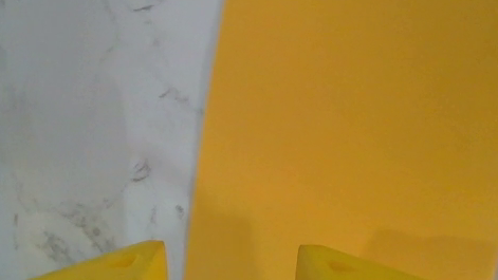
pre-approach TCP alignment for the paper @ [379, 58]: Right 0.042 meters / up 0.033 meters
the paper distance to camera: 0.120 meters
